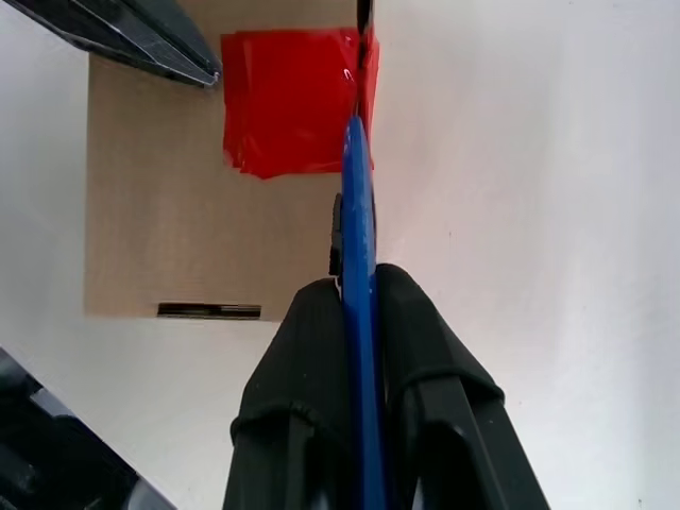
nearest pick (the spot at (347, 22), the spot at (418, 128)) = The spot at (347, 22)
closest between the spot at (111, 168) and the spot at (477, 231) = The spot at (111, 168)
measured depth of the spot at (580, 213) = 181 mm
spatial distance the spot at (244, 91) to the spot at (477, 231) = 118 mm
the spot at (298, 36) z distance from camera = 121 mm
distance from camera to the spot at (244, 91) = 122 mm
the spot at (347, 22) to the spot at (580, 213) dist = 131 mm
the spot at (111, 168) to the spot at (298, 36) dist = 69 mm
